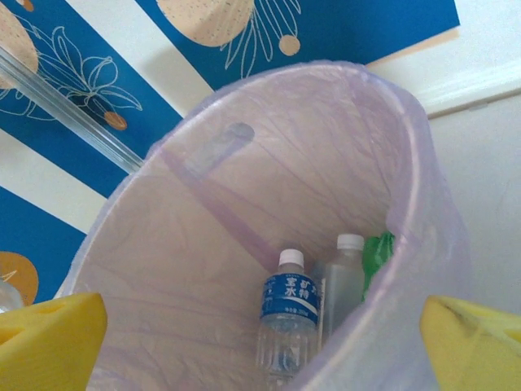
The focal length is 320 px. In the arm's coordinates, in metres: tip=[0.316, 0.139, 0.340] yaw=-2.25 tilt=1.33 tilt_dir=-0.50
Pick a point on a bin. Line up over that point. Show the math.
Bin: at (301, 155)
Where the gripper would land: (314, 344)
Gap right in the image ≈ -0.029 m
Gap up in the image ≈ 0.217 m
Image right, in the arm's axes = (cos(yaw), sin(yaw)) = (cos(-2.25), sin(-2.25)) = (-0.628, -0.778)
Image up, in the arm's axes = (-sin(yaw), cos(yaw)) = (0.778, -0.628)
Move = gap right * image right + gap up * image up = -0.029 * (-0.628, -0.778) + 0.217 * (0.778, -0.628) = (0.187, -0.114) m
Target = tip + move = (0.316, 0.139) + (0.187, -0.114) = (0.503, 0.025) m
Distance to move = sqrt(0.187^2 + (-0.114)^2) = 0.219 m
Lined up already (within 0.02 m)? 0.219 >= 0.02, so no
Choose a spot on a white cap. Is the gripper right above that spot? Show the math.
White cap: at (290, 256)
Where the gripper would land: (314, 344)
Gap right in the image ≈ -0.109 m
Gap up in the image ≈ 0.189 m
Image right, in the arm's axes = (cos(yaw), sin(yaw)) = (cos(-2.25), sin(-2.25)) = (-0.628, -0.778)
Image up, in the arm's axes = (-sin(yaw), cos(yaw)) = (0.778, -0.628)
Move = gap right * image right + gap up * image up = -0.109 * (-0.628, -0.778) + 0.189 * (0.778, -0.628) = (0.215, -0.034) m
Target = tip + move = (0.316, 0.139) + (0.215, -0.034) = (0.531, 0.105) m
Distance to move = sqrt(0.215^2 + (-0.034)^2) = 0.218 m
Lined up (within 0.02 m)? 0.218 >= 0.02, so no
